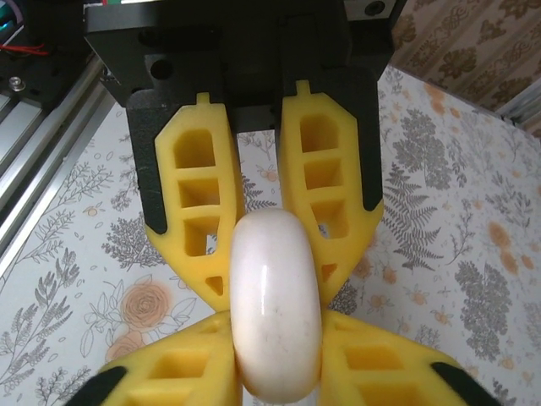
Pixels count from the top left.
**Which is at a greater distance from the camera, the surface at (95, 158) or the surface at (210, 288)?**
surface at (95, 158)

**Okay, the surface at (336, 231) versus the surface at (438, 317): which one's closer to the camera?**
surface at (336, 231)

**What's the range from the camera to the surface at (408, 46) (cm)? Just the number.**
64.1

**the depth at the surface at (256, 375) (cm)? Just the number.**
7.1

**Estimate depth: the surface at (415, 293). Report lengths in cm. Just the number.**
38.8

**What's the 3D distance the surface at (256, 375) to the surface at (408, 46) (cm)? Just the number.**
71.8

**Straight-line distance, the surface at (95, 158) to the surface at (210, 288) (cm)? Just the number.**
29.6

